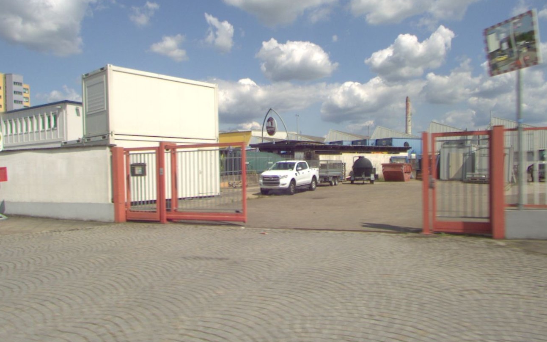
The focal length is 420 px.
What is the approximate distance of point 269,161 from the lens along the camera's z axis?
33577 mm

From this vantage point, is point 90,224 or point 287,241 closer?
point 287,241

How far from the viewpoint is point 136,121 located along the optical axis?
58.7 feet

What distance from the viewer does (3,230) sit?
1051 cm

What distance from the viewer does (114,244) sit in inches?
330

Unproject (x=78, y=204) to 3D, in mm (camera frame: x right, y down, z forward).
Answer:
(-5675, 934, 11825)

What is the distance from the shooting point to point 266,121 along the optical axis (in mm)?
46384

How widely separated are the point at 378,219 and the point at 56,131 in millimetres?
38017

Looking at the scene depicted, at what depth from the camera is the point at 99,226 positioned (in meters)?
11.1

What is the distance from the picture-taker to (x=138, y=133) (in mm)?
17956

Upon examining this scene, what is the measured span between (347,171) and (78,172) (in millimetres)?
28817

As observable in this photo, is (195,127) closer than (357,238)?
No

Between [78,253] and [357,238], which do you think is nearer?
[78,253]

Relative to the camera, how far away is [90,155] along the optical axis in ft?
38.3

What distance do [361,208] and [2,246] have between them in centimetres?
1094

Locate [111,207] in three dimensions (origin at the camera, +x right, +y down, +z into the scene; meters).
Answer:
(-4.54, 0.98, 11.39)

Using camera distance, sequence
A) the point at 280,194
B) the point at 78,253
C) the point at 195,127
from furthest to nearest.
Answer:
the point at 280,194, the point at 195,127, the point at 78,253

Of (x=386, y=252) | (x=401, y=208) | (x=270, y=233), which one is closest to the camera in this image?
(x=386, y=252)

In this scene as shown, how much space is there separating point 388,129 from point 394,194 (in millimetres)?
53857

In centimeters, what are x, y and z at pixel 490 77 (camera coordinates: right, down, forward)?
(416, -172, 817)

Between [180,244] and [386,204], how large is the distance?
10.1 m

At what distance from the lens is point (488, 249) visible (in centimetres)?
735

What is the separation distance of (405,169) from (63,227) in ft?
93.9
